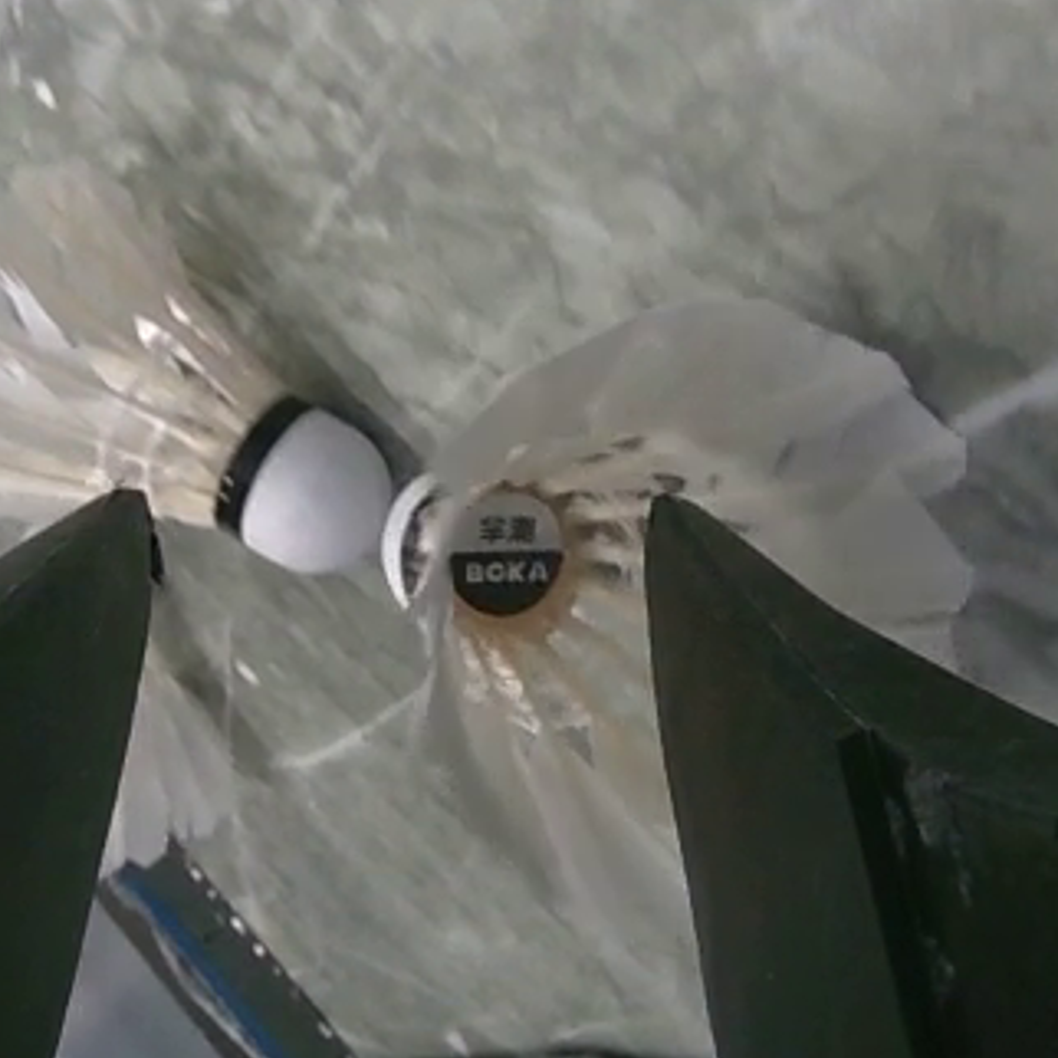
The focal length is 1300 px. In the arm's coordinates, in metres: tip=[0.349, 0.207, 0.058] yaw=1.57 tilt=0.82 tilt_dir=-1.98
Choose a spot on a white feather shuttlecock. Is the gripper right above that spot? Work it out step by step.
White feather shuttlecock: at (731, 405)
Going straight down, the gripper lands at: (508, 454)
Gap right in the picture ~ 0.023 m
Gap up in the picture ~ 0.013 m
Picture right, in the arm's axes = (cos(yaw), sin(yaw)) = (cos(1.57), sin(1.57)) = (0.001, 1.000)
Picture up, in the arm's axes = (-sin(yaw), cos(yaw)) = (-1.000, 0.001)
Move = gap right * picture right + gap up * picture up = 0.023 * (0.001, 1.000) + 0.013 * (-1.000, 0.001) = (-0.013, 0.023) m
New position = tip + move = (0.349, 0.207) + (-0.013, 0.023) = (0.336, 0.230) m
Distance to move = sqrt((-0.013)**2 + 0.023**2) = 0.026 m
Lined up (within 0.02 m)? 0.026 >= 0.02, so no
